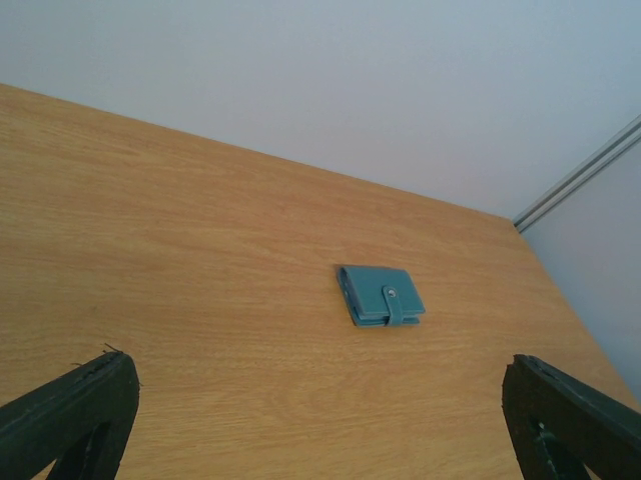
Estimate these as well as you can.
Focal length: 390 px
the teal wallet at [382, 295] side-to-side offset from the gripper axis ... Right by 7.1 cm
jaw tips to the teal wallet at [382, 295] forward along the approach axis ... 32.2 cm
